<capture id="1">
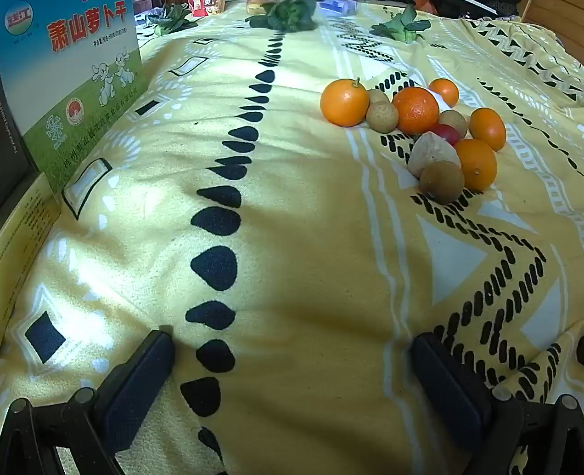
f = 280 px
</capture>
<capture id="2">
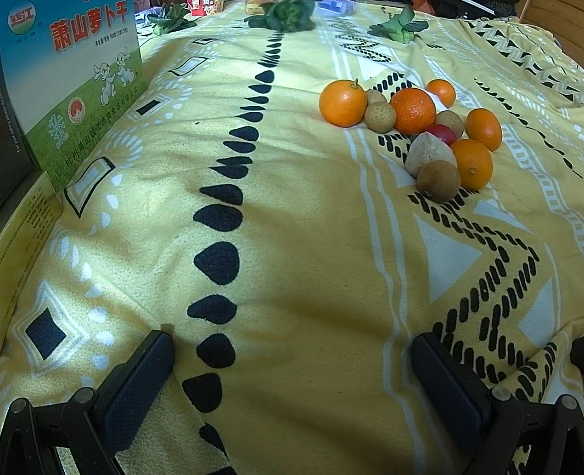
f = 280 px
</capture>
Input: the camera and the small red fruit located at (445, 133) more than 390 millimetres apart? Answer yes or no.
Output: no
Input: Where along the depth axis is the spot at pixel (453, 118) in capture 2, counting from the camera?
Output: 187 millimetres
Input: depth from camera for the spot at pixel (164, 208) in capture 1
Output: 107 millimetres
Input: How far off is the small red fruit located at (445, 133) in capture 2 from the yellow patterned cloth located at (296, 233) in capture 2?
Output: 146 millimetres
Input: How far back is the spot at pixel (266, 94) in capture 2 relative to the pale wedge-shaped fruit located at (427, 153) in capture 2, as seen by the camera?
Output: 55 millimetres
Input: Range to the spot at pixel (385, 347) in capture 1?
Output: 86 millimetres
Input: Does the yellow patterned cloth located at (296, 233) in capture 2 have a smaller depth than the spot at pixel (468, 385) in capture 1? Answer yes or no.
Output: no
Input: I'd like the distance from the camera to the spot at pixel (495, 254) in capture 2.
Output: 113 millimetres
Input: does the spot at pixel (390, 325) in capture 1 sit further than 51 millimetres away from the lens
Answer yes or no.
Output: yes
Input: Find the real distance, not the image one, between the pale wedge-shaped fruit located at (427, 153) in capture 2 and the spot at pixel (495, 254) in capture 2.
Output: 74 millimetres
